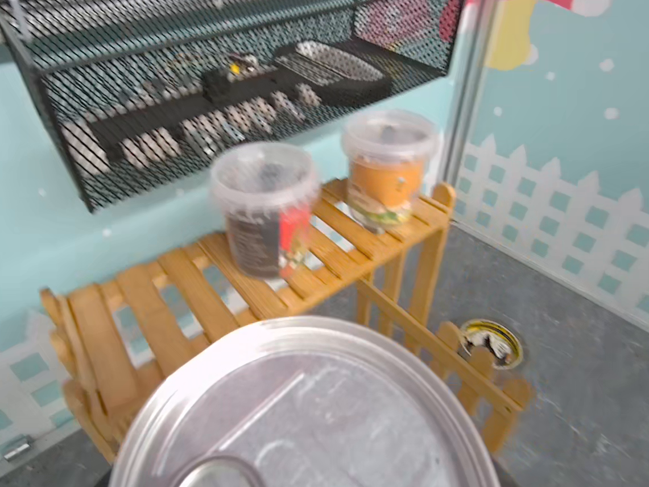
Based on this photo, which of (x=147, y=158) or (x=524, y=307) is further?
(x=524, y=307)

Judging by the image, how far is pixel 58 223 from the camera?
1.241 feet

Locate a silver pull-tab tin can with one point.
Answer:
[303, 474]

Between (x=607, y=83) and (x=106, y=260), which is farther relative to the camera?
(x=607, y=83)

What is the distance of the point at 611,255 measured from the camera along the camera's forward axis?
67.5cm

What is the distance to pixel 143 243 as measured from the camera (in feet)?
1.479

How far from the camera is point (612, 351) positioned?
1.880 ft

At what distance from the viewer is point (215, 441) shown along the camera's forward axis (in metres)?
0.074

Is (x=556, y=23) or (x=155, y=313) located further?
(x=556, y=23)

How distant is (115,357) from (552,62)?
721mm

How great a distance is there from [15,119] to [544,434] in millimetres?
644

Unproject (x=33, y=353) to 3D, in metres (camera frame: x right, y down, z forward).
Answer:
(-0.338, 0.120, 0.416)

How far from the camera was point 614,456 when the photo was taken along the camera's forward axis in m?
0.458

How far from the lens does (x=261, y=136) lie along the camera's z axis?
0.298 meters

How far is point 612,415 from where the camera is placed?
49.7 cm

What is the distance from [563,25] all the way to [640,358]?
1.535 feet

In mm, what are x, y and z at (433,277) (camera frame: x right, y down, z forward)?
(102, 31, 371)

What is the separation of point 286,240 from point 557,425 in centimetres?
44.9
